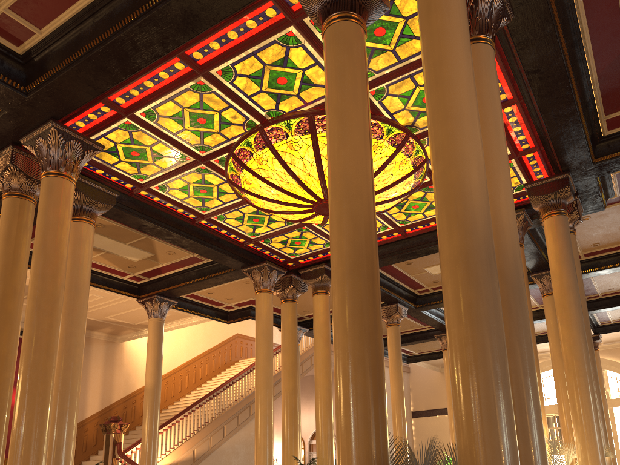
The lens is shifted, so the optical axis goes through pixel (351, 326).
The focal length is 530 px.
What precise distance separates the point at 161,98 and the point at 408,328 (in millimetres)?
12475

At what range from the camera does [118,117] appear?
6.36 m

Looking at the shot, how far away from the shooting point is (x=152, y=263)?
36.0 ft

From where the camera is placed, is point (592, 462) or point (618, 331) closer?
point (592, 462)

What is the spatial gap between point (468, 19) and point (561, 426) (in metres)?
8.92

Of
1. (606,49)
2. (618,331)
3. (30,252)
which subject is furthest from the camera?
(618,331)

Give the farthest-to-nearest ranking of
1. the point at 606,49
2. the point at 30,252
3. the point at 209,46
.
1. the point at 30,252
2. the point at 606,49
3. the point at 209,46

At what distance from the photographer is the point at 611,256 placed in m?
11.9

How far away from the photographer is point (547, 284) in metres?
11.8

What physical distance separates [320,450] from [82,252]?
541 centimetres

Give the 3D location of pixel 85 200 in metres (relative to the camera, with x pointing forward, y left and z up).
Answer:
(7.19, 3.66, 1.72)

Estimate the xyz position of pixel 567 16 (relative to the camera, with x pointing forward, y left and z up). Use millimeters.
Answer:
(5255, -2115, 3091)

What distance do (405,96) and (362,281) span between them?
12.2 feet

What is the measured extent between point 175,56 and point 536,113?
434cm

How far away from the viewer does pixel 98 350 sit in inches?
644

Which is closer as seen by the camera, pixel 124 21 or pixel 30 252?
pixel 124 21

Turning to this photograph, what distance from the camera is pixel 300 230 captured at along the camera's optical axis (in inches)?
386

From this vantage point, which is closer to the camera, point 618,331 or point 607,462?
point 607,462

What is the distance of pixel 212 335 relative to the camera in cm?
2069

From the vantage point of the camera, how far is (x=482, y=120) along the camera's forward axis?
427 centimetres

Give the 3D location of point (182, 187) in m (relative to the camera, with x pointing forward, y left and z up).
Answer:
(8.08, 2.62, 2.13)

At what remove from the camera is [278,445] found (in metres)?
22.8

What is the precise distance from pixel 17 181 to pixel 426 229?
654 cm
